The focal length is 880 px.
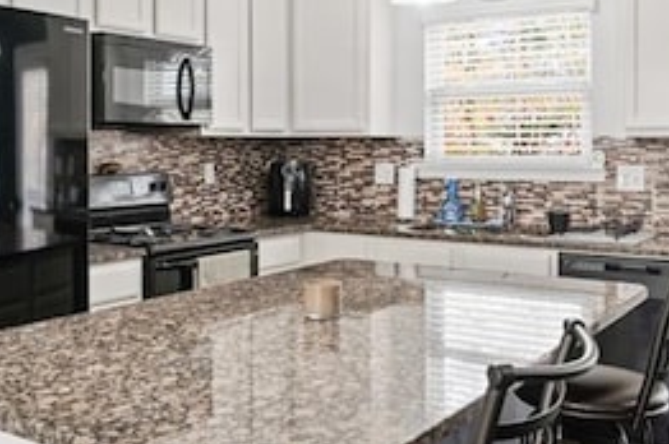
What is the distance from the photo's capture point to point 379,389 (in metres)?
1.51

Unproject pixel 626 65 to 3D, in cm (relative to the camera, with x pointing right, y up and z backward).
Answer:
(132, 72, -417)

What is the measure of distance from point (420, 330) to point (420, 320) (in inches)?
4.6

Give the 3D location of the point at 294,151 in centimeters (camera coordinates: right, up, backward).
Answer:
(-26, 44, -547)

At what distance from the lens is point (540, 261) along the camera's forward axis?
4.02 m

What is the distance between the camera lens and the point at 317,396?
1452 millimetres

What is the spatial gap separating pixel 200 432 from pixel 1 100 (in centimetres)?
184

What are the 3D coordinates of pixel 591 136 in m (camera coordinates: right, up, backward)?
(1.26, 0.43, -4.53)

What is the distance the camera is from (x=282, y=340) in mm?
1868

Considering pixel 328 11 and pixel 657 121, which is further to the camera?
pixel 328 11

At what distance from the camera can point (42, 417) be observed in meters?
1.26

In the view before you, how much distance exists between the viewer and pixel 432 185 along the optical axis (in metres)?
4.99

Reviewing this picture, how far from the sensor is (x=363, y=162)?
17.1 feet

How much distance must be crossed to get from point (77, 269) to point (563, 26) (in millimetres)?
2806

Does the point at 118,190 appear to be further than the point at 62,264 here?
Yes

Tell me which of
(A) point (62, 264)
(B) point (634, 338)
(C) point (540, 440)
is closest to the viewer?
(C) point (540, 440)

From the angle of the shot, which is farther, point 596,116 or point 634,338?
point 596,116

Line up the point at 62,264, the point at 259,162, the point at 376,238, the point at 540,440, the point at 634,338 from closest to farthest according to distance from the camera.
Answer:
the point at 540,440 → the point at 62,264 → the point at 634,338 → the point at 376,238 → the point at 259,162

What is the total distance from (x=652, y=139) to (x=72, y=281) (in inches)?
112

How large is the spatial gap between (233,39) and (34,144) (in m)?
1.96

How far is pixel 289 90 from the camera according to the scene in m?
4.98

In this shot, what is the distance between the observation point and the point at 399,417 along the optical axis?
4.44ft

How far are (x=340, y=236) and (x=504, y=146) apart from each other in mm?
990
